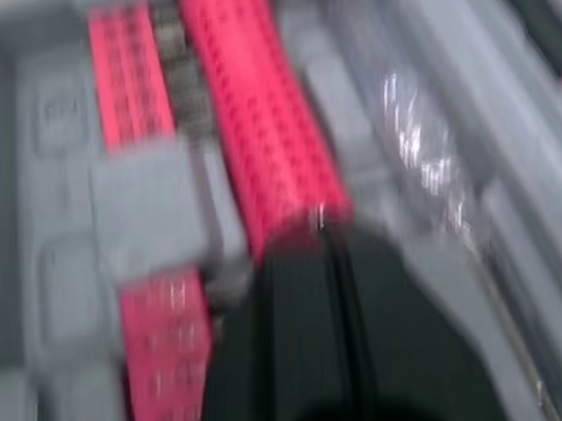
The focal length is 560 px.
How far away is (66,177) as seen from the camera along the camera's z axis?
13.4 centimetres

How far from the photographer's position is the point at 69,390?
108 mm

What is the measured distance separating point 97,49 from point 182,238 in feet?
0.200

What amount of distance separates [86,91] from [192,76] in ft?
0.100

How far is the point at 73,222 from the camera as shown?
0.420 feet

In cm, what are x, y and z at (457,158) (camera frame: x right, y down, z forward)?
(3.8, -1.1, 12.0)

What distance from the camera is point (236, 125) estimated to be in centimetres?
12.4

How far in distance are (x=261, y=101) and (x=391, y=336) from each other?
0.072 m

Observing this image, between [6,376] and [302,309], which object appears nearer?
[302,309]

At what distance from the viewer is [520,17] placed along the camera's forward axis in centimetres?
13.7

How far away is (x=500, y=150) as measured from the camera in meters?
0.115

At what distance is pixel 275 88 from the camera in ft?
0.412

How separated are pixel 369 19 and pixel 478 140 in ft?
0.147

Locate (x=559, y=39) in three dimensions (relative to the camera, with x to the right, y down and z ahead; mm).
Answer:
(65, -40, 129)

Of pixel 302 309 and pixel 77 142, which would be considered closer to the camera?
pixel 302 309

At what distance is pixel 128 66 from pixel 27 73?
0.119ft

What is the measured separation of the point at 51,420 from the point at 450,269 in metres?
0.080

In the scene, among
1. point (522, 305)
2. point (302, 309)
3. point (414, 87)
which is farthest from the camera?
point (414, 87)

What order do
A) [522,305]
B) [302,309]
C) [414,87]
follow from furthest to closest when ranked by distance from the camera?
[414,87] > [522,305] > [302,309]

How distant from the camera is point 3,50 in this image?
149 mm

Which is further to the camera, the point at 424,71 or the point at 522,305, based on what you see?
the point at 424,71

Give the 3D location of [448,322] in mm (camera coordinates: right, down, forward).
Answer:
(21, 14, 71)

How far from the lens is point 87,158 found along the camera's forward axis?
0.136m
